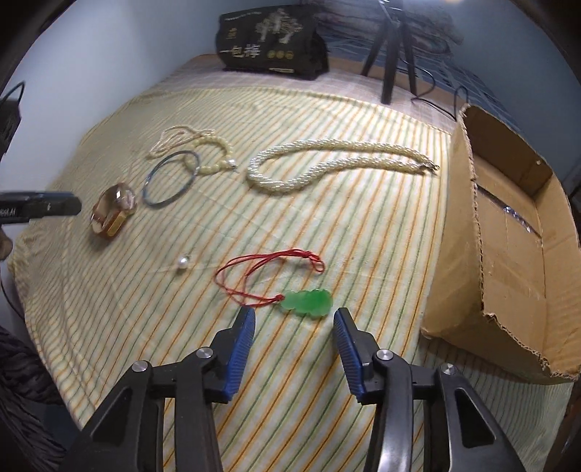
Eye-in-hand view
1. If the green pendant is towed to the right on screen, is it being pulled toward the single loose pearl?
no
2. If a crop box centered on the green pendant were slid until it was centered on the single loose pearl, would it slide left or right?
left
